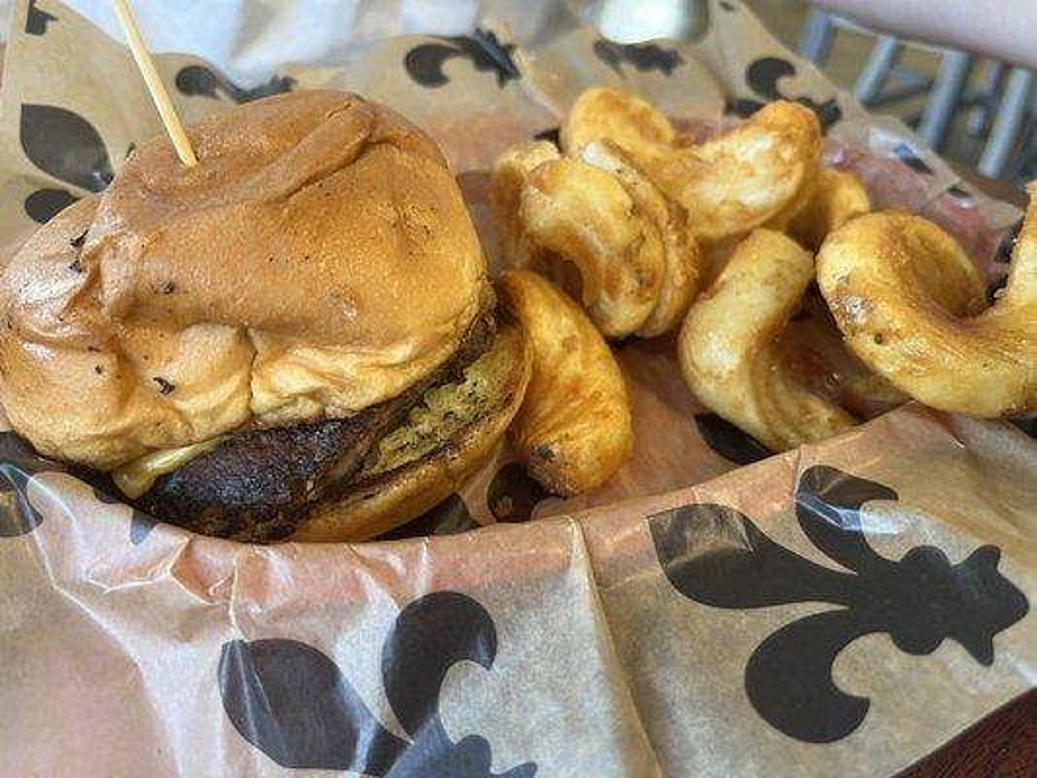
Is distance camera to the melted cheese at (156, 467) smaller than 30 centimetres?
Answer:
No.
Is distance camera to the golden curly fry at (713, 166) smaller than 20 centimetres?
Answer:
No.
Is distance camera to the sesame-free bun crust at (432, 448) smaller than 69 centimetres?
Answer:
Yes.
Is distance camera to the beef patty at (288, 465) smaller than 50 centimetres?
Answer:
Yes.
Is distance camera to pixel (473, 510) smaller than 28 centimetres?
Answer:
No.
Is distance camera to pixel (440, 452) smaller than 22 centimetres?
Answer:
No.
